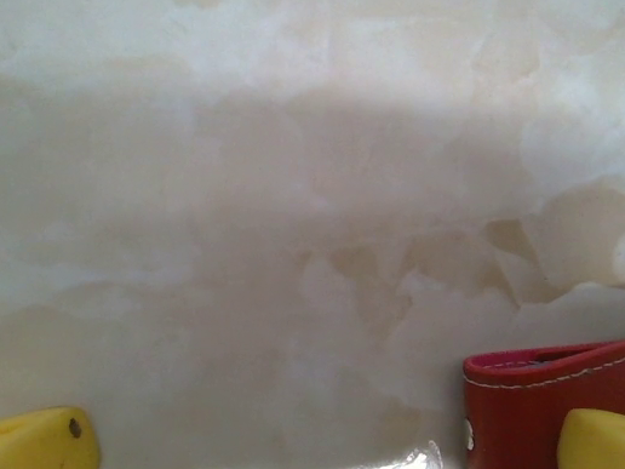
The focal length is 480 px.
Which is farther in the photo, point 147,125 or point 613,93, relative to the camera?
point 613,93

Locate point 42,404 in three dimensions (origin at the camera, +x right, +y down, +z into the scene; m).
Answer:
(-0.052, 0.032, 0.090)

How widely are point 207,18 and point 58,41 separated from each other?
1.08 inches

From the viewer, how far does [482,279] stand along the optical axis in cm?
10.7

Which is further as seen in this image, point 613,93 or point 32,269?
point 613,93

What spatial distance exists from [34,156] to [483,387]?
98 millimetres

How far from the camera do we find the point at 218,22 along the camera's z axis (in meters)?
0.09

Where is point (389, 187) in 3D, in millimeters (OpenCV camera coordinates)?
(16, -10, 102)

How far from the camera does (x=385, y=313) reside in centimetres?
10.3

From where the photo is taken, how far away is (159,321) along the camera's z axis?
94 mm

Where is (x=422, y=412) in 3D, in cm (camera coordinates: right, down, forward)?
(2.5, 4.0, 10.6)

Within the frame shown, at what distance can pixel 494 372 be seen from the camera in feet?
0.31

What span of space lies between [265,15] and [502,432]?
96mm

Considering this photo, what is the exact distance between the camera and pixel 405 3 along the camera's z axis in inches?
3.98

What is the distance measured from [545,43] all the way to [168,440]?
119 millimetres

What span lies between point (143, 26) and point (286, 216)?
0.04m

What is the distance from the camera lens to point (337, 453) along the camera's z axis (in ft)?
0.33

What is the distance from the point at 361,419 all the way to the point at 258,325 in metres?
0.03

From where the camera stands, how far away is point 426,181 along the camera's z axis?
104 millimetres

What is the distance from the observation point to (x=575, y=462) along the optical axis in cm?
8.8
